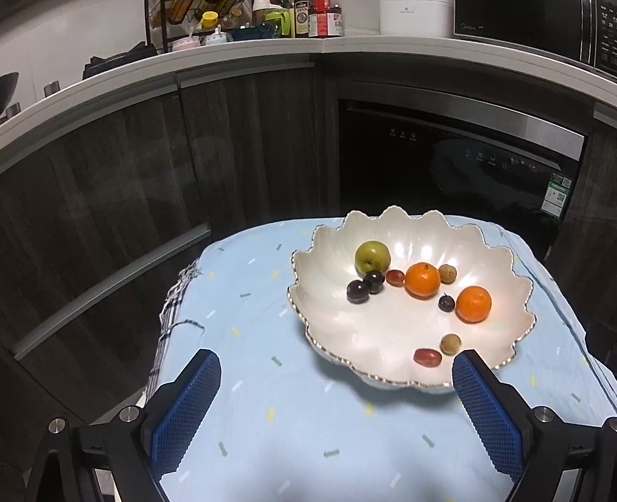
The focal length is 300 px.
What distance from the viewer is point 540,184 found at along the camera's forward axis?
1.387 feet

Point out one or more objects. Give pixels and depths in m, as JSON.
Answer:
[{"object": "bowl", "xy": [334, 327], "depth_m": 0.325}, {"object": "fruits", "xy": [422, 279], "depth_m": 0.343}]

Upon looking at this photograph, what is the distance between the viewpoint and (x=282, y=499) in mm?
186

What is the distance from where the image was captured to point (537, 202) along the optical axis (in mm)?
443

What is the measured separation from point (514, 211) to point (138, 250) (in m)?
0.78

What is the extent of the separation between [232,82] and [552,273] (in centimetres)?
78.3

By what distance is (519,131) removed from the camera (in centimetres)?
41.0

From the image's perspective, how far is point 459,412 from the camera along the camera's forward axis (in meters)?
0.23

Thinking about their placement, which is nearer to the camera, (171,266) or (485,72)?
(485,72)

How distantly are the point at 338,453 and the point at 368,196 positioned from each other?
68.3cm

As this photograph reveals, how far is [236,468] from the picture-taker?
0.688 ft

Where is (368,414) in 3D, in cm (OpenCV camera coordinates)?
(5.4, 15.5, 24.8)

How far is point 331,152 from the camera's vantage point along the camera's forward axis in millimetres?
812

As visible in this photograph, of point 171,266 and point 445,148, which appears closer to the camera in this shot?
point 445,148

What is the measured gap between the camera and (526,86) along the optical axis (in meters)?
0.36

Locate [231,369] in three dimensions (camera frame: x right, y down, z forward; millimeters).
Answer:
(-87, 128, 301)

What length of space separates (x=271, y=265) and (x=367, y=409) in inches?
9.94

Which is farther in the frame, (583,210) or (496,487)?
(583,210)
